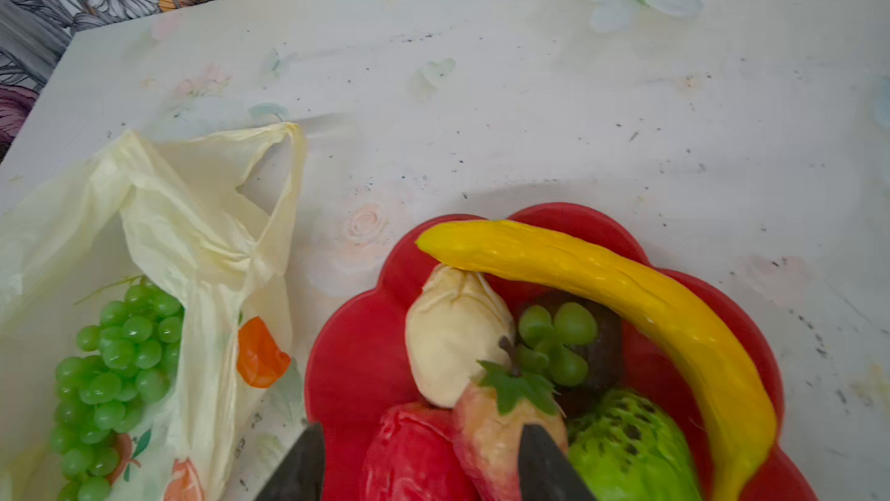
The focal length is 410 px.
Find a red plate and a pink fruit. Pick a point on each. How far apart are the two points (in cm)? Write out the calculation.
Red plate: at (355, 346), depth ≈ 26.6 cm
Pink fruit: at (487, 435), depth ≈ 17.2 cm
Offset in the image plane ≈ 7.1 cm
Depth offset = 26.6 - 17.2 = 9.4 cm
Distance = √(offset in the image plane² + depth offset²) = √(7.1² + 9.4²) = 11.8 cm
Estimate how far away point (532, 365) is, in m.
0.211
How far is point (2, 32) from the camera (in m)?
0.598
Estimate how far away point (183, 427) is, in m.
0.269
